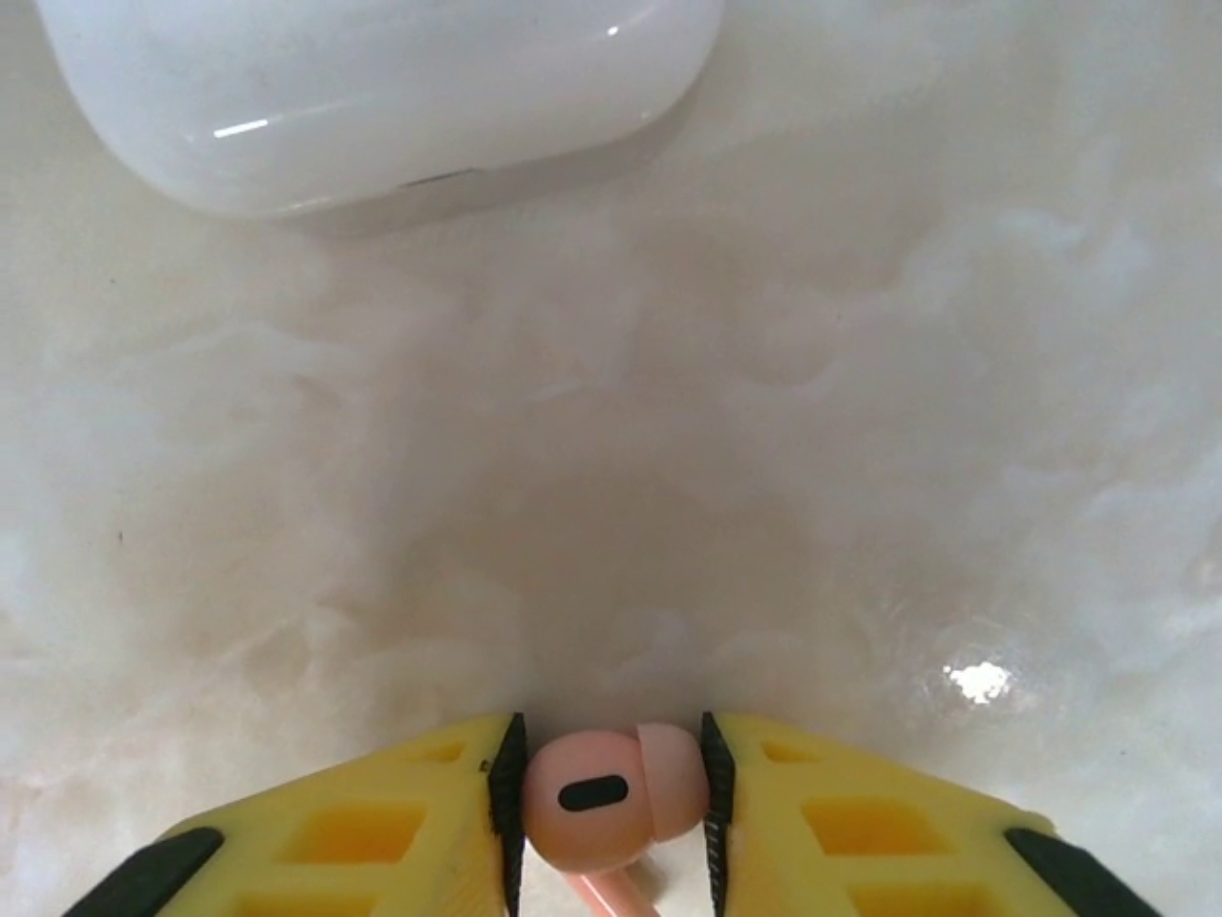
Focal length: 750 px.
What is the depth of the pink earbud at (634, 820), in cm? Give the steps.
True size ~ 2.0 cm
Edge pixels: (526, 820), (699, 820)
Size in the image = 699 - 526 = 173 px
Depth = focal length * true size / size in the image = 750 * 2.0 / 173 = 8.7 cm
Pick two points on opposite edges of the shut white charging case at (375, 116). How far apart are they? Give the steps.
True size ~ 5.5 cm
Edge pixels: (84, 116), (682, 116)
Size in the image = 682 - 84 = 598 px
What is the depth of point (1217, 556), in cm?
8.7
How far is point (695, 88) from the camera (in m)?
0.077
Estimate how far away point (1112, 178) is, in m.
0.079
